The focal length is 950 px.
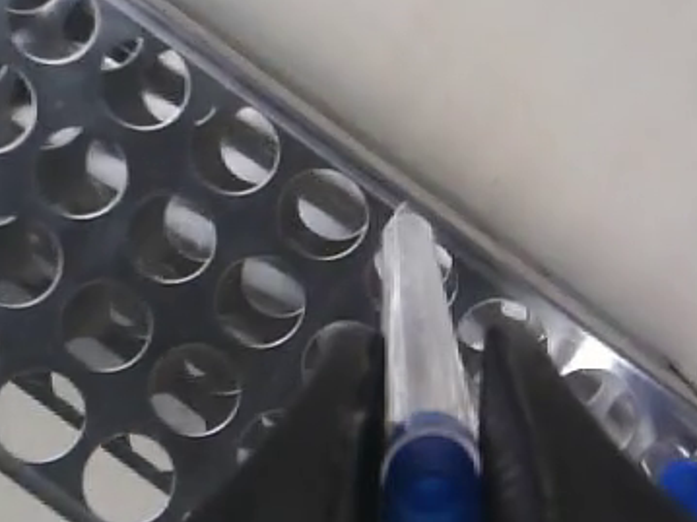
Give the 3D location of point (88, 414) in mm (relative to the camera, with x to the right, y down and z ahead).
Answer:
(-61, 36, 244)

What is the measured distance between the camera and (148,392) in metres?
0.24

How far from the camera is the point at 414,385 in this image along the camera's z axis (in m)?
0.13

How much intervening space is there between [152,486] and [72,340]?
0.04m

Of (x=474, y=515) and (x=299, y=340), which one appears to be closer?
(x=474, y=515)

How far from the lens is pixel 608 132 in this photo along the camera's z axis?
0.31 meters

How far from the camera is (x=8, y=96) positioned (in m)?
0.24

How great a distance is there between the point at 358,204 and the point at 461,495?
12.5 centimetres

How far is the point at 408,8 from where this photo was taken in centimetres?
30.8

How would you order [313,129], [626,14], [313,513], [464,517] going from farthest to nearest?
[626,14] > [313,129] > [464,517] > [313,513]

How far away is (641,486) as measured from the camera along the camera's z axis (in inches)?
3.27

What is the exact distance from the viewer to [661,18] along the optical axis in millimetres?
300

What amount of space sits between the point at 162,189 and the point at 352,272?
0.163 ft

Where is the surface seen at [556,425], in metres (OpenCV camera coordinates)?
(0.020, 0.016, 0.093)

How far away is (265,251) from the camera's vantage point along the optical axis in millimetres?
234

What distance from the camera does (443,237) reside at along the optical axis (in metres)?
0.23

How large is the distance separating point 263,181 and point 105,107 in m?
0.04

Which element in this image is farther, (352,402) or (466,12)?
(466,12)

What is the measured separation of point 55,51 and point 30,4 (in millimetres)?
12

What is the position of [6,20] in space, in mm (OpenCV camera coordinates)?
(-81, -58, 233)

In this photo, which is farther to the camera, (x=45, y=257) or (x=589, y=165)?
(x=589, y=165)

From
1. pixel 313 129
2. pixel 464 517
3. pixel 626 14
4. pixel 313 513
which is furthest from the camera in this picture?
pixel 626 14

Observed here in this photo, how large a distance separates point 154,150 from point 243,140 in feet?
0.07
